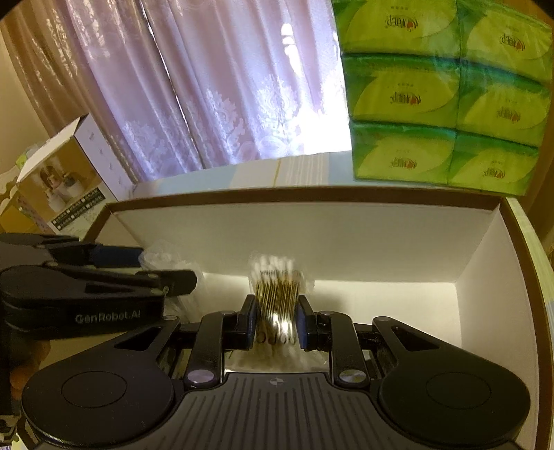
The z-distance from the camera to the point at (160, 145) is 49.4 inches.
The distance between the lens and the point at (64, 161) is 10.2 inches.
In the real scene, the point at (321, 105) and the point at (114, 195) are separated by 39.9 inches, point to point.
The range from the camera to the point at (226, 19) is 30.9 inches.
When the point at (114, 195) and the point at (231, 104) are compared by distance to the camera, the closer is the point at (114, 195).
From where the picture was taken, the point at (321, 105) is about 41.8 inches away.
